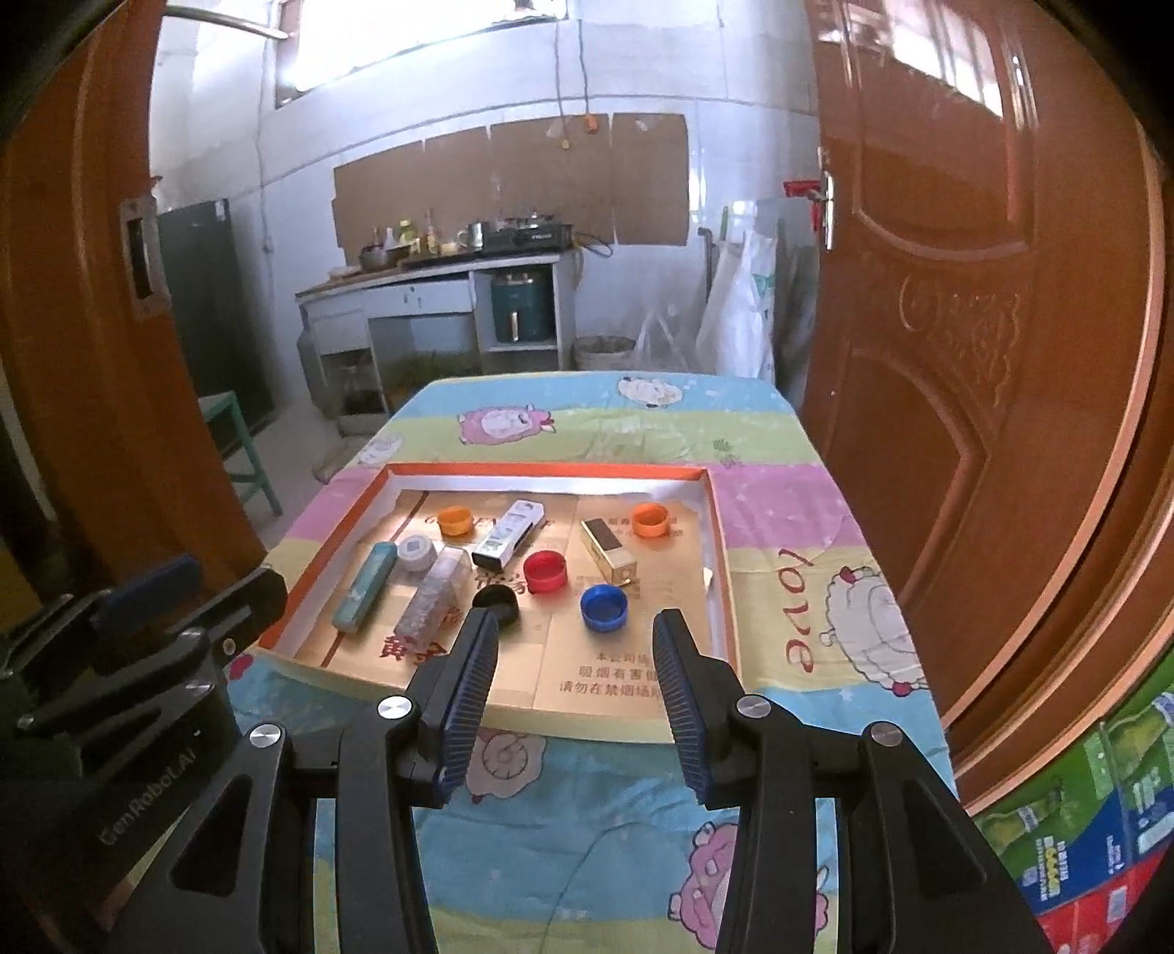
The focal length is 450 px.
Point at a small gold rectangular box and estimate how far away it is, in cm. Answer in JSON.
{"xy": [609, 551], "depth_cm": 31.0}
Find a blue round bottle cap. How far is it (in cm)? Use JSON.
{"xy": [604, 607], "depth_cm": 28.6}
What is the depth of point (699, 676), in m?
0.088
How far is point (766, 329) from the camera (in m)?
1.298
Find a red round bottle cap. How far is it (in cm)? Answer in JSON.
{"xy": [546, 571], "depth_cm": 31.8}
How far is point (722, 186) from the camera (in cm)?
160.5
